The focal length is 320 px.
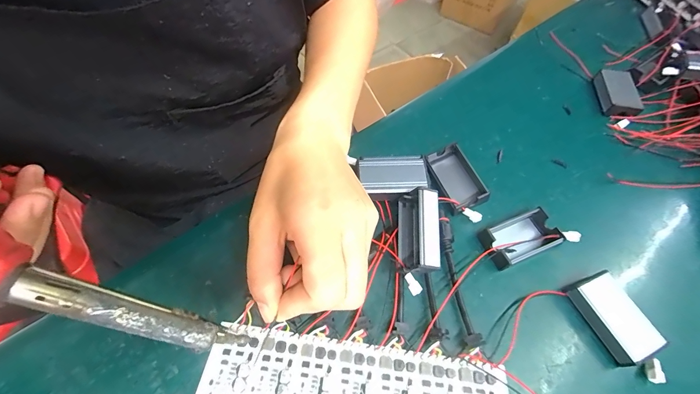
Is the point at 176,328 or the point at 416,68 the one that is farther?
the point at 416,68

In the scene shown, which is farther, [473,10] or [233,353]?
[473,10]

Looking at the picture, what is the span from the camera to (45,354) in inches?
7.38

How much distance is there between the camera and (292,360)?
0.632 ft

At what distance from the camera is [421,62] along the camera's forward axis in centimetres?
117.3

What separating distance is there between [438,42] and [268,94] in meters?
1.58

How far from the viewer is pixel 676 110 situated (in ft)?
1.06

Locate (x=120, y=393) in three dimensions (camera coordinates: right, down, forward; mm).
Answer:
(-129, 110, 182)

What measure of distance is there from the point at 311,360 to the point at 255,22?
0.21 m

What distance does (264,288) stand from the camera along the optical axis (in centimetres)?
18.1

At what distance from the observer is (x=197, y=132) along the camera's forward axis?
28.3cm

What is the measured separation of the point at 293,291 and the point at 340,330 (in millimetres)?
48

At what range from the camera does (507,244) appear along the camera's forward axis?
239 mm

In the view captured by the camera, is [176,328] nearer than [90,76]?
Yes

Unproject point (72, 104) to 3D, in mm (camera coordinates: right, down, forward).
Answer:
(-173, -58, 202)

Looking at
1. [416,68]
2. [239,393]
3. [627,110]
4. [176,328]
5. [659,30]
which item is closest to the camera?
[176,328]

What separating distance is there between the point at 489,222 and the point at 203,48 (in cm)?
23.6

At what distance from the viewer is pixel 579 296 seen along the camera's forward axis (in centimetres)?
21.7

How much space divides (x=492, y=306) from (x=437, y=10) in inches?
71.73

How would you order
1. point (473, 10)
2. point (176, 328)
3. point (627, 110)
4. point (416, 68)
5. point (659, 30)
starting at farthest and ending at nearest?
point (473, 10) → point (416, 68) → point (659, 30) → point (627, 110) → point (176, 328)

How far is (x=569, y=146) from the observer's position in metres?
0.30

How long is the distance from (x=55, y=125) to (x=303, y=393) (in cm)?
22.3

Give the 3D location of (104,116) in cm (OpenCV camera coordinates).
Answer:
(-16.5, -5.4, 21.7)
